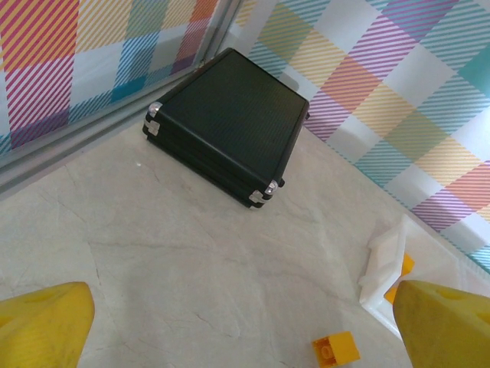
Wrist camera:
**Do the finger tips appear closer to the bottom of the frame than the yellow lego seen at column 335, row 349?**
no

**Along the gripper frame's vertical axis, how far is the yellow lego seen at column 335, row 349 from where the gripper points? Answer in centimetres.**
24.7cm down

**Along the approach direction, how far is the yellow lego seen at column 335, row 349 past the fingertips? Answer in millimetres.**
approximately 157mm

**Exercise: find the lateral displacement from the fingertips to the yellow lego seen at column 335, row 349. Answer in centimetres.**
10.9cm right

